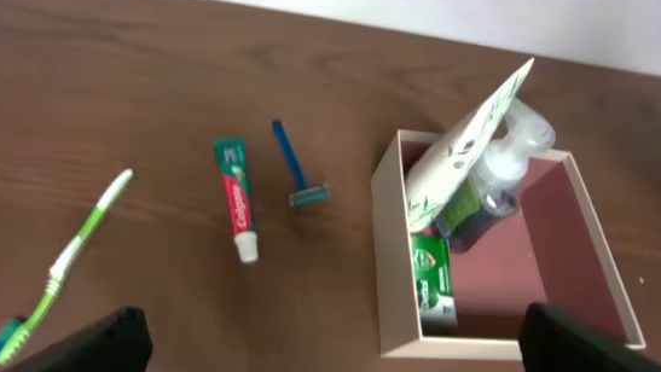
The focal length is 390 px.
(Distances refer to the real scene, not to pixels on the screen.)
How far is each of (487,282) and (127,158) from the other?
39.9 centimetres

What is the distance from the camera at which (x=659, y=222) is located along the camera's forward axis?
50.4 centimetres

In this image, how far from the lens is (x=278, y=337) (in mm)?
347

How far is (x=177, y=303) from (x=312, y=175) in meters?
0.19

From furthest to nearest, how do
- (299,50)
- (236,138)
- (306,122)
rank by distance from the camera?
(299,50) → (306,122) → (236,138)

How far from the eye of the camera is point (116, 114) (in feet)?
1.42

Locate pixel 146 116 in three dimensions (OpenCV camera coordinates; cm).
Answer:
(-20.7, -7.8, 43.8)

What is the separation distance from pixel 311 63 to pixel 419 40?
0.614 ft

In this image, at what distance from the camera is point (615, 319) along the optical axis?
331 millimetres

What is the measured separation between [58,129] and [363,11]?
42.6 centimetres

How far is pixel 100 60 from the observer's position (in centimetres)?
46.7

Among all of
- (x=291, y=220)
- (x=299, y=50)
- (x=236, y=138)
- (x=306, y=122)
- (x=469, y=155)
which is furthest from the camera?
(x=299, y=50)

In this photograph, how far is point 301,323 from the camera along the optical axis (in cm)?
35.7

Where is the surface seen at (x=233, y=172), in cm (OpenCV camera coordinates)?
(-10.0, -1.4, 40.4)

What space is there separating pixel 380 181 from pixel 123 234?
255 millimetres

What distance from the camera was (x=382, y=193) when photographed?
401mm

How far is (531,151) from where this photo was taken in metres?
0.31

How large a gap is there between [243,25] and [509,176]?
0.41 metres

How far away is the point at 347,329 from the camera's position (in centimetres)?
36.2

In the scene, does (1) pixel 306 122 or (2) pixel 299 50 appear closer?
(1) pixel 306 122

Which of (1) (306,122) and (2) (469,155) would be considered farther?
(1) (306,122)

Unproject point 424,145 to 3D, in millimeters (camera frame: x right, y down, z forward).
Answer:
(92, -40, 385)

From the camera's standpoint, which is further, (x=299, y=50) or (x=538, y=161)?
(x=299, y=50)
